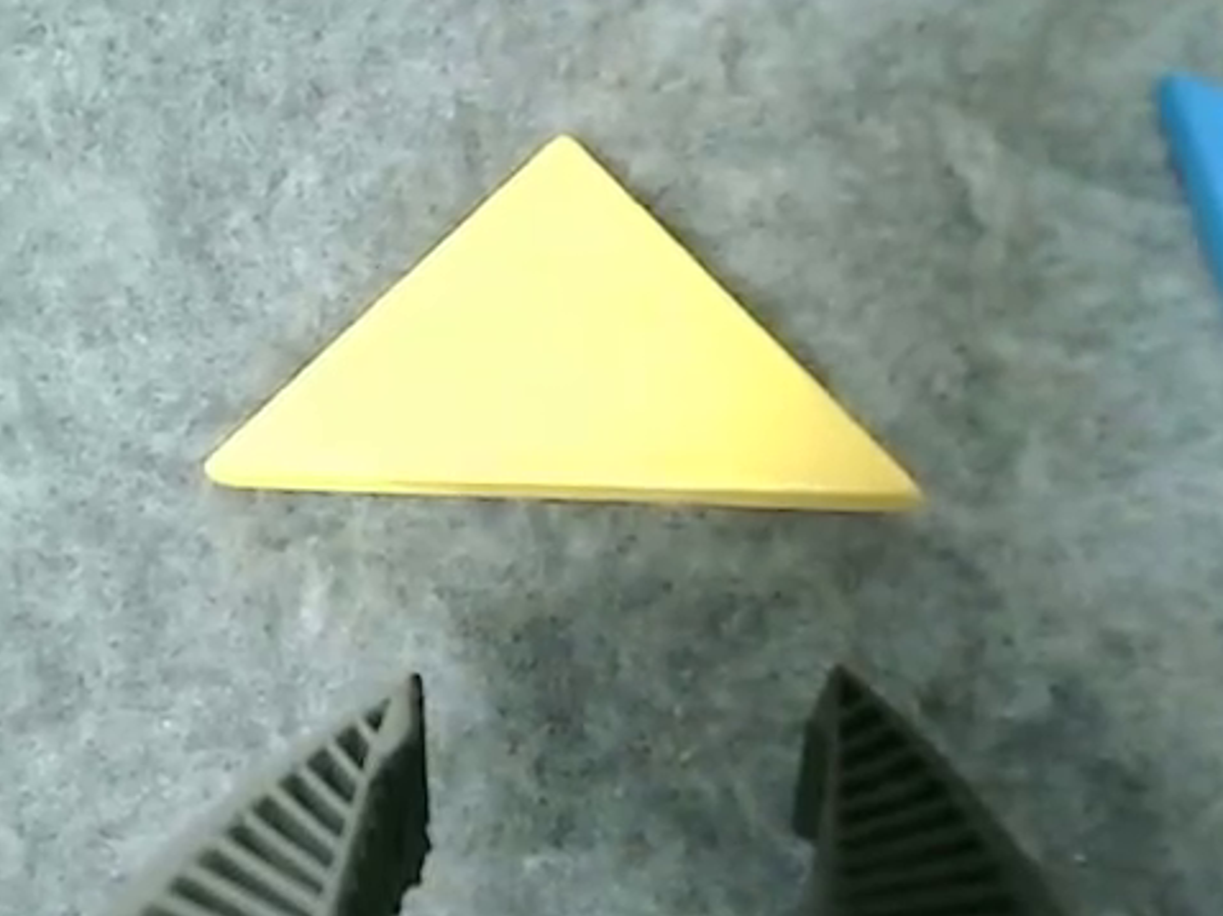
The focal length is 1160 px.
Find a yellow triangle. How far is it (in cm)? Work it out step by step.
Position in the image: (556, 359)
Edges: (562, 496), (575, 138)
Span in the image = √((575 - 562)² + (496 - 138)²) = 358 px
True span ≈ 4.4 cm
Depth = focal length · true span / span in the image = 1160 · 4.4 / 358 = 14.3 cm
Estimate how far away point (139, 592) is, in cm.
15.3
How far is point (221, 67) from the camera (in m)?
0.161
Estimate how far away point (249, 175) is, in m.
0.157
